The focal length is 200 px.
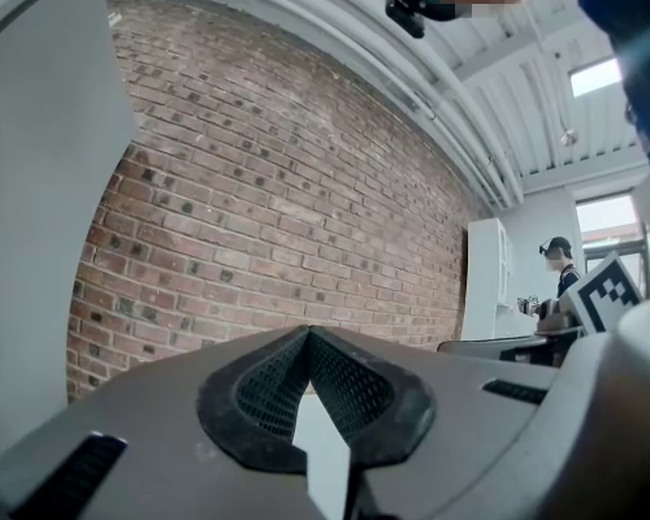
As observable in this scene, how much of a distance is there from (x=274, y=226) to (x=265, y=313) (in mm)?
304

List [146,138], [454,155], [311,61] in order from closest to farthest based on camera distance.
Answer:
[146,138], [311,61], [454,155]

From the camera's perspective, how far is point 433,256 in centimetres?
122.6

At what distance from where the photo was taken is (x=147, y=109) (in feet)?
1.30

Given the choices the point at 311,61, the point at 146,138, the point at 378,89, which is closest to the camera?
the point at 146,138

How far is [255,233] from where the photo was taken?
0.63m

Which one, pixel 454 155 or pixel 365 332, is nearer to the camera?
pixel 365 332

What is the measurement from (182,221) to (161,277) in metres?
0.18

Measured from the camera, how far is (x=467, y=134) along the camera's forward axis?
3.964 feet

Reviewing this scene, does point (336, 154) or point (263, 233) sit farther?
point (336, 154)

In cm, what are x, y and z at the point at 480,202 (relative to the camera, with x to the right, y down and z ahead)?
(185.3, -62.4, 196.4)

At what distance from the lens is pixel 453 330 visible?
1400 millimetres

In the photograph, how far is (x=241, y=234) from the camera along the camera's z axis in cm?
60.2

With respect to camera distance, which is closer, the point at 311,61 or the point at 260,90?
the point at 260,90

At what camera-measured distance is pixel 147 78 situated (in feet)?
1.21

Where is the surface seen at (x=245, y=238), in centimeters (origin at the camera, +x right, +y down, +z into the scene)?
(-26.2, -6.7, 60.9)

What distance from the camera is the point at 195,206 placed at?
519mm

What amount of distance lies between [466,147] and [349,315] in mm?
1834

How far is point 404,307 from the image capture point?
41.29 inches

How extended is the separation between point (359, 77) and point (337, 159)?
0.76m

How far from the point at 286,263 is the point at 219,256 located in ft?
0.76

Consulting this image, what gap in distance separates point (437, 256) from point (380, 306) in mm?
632

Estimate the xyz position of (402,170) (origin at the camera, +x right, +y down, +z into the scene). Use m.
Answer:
(0.480, -0.528, 1.086)
